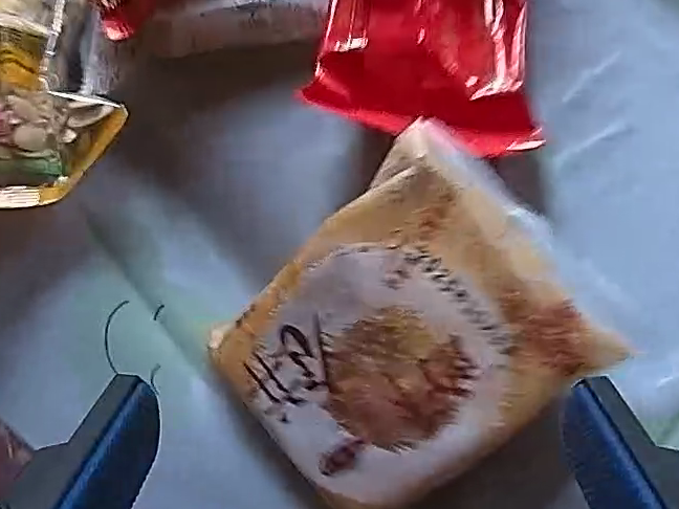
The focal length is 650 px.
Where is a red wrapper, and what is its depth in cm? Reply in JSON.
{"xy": [429, 10], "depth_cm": 16.2}
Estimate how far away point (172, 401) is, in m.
0.162
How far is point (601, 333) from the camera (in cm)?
12.5
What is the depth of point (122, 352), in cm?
16.8
